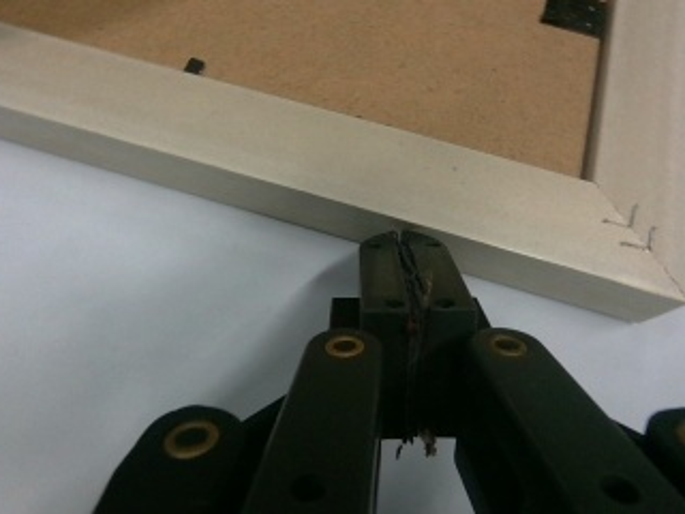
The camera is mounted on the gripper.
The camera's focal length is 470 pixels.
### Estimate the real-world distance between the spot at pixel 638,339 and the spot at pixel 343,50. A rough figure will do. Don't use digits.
Twelve centimetres.

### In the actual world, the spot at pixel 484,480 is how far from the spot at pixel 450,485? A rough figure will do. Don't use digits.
Five centimetres.

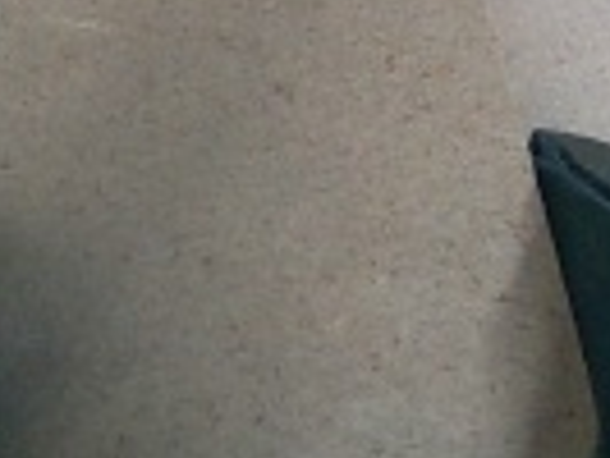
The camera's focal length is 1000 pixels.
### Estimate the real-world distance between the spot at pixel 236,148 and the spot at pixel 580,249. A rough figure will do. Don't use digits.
Three centimetres.

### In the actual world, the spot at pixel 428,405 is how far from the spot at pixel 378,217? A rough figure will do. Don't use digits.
Two centimetres.

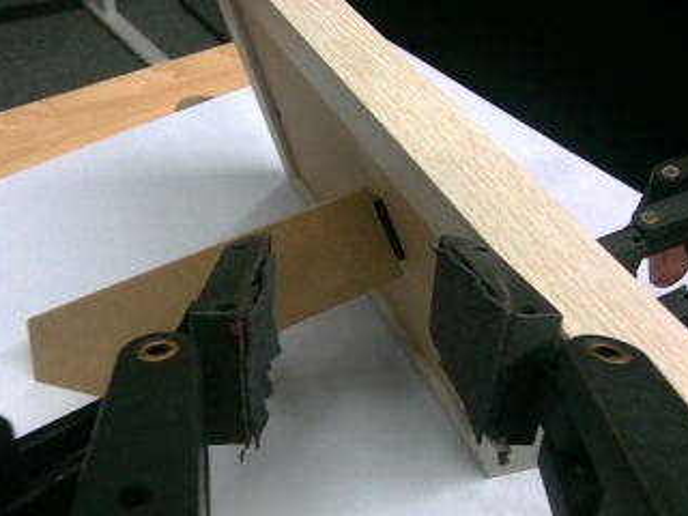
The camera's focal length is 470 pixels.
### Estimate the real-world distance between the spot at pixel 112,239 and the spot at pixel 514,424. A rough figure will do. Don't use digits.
Twenty-eight centimetres.

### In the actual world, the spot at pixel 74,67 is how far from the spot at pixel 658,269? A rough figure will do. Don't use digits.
One hundred sixty-four centimetres.

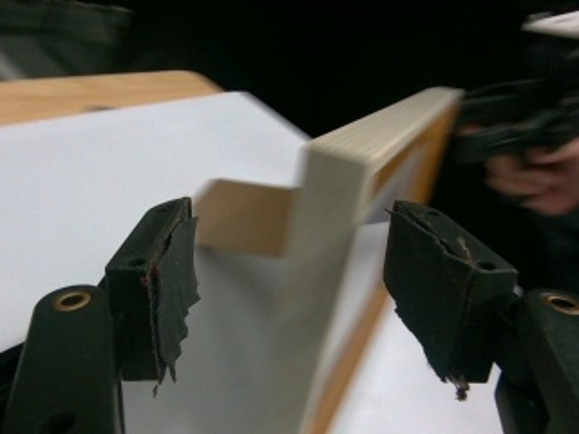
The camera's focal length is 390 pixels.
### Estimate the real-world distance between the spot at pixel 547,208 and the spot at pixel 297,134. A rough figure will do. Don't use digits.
Thirty-five centimetres.

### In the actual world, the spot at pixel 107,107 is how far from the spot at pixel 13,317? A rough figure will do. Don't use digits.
Thirty-one centimetres.

